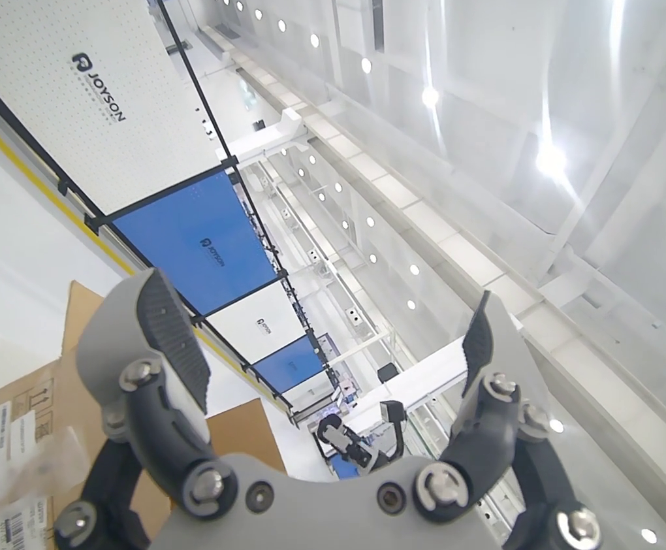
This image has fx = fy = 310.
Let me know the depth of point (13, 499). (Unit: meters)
0.239 m
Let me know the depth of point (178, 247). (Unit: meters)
2.763 m
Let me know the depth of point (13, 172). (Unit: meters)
1.632 m
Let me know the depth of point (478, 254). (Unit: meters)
5.805 m
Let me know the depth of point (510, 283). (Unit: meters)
5.491 m
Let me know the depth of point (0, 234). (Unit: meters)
1.345 m
